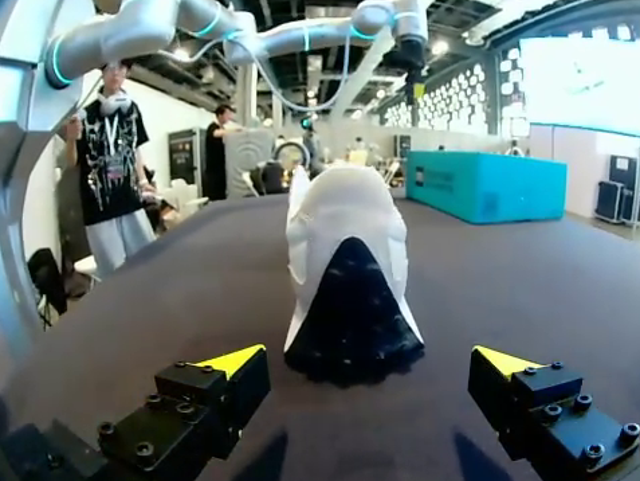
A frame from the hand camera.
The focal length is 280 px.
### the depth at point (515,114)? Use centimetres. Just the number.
457.7

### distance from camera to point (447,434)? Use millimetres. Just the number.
107

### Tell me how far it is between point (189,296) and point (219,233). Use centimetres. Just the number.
27.3

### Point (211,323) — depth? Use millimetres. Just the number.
231

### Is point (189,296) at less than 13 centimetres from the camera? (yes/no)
No

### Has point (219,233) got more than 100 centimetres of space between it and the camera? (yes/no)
No

